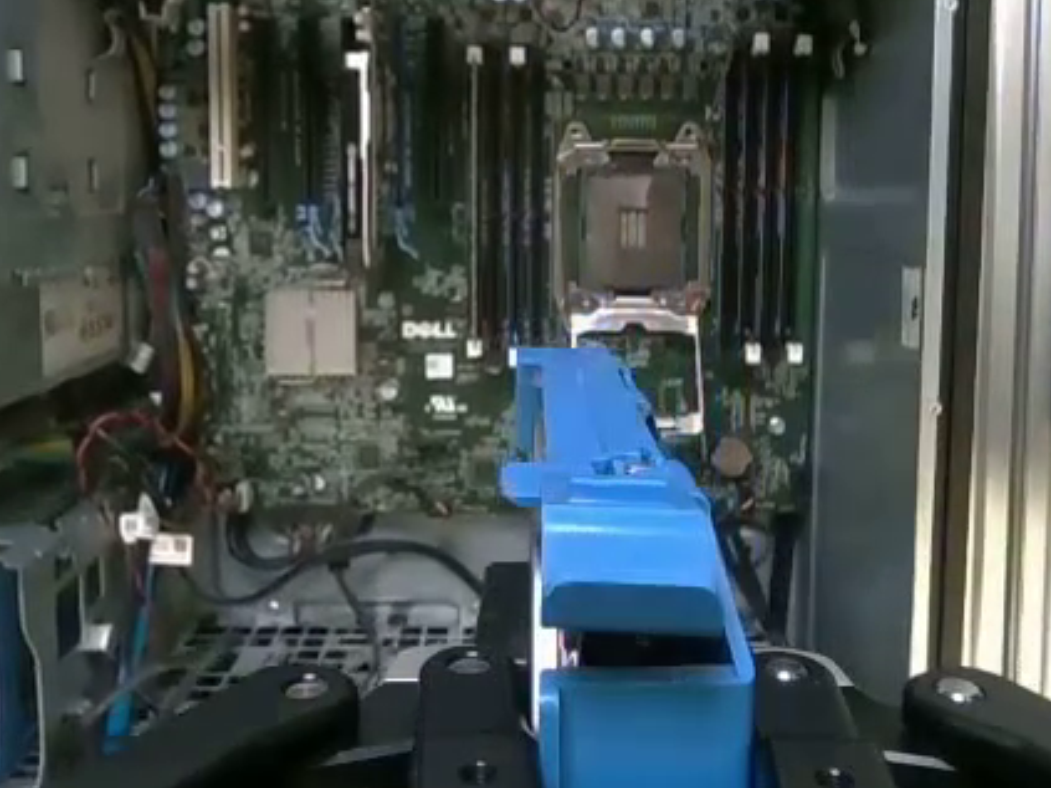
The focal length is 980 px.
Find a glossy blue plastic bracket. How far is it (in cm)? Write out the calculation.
Pixel: (647, 771)
Opposite edges: (540, 615), (730, 589)
Size in pixels = √((730 - 540)² + (615 - 589)²) = 192 px
Physical size ≈ 2.0 cm
Depth = focal length · physical size / size in pixels = 980 · 2.0 / 192 = 10.2 cm
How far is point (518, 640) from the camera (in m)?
0.114
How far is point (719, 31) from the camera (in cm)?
47.2
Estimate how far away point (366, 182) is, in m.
0.405
